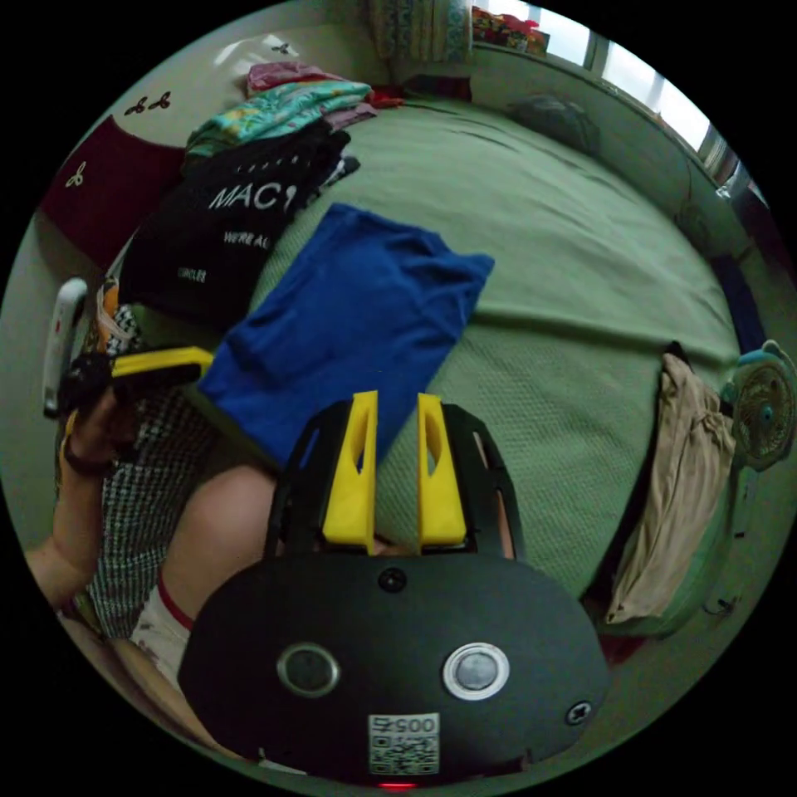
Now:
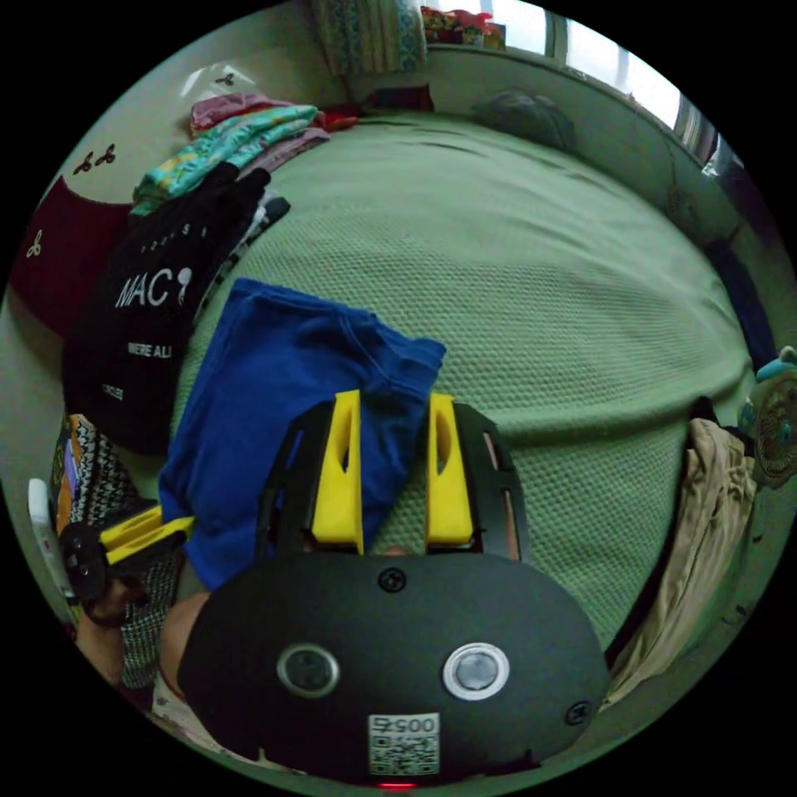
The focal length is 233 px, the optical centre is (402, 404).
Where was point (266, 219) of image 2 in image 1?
[343, 170]
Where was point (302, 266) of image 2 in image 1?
[381, 206]
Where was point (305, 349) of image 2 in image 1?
[392, 252]
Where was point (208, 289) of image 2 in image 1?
[297, 211]
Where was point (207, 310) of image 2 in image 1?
[294, 225]
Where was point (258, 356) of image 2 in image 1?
[354, 253]
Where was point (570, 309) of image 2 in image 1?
[569, 263]
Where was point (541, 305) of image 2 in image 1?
[549, 257]
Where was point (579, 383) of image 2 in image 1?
[572, 306]
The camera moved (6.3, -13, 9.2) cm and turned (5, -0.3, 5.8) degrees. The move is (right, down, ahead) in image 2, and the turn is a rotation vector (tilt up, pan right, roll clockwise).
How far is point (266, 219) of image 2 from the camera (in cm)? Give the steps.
In image 1: (343, 170)
Lens distortion: too large to triangulate
Estimated depth ≈ 27.8 cm
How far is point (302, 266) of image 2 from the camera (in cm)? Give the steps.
In image 1: (381, 206)
Lens distortion: too large to triangulate
Estimated depth ≈ 25.6 cm
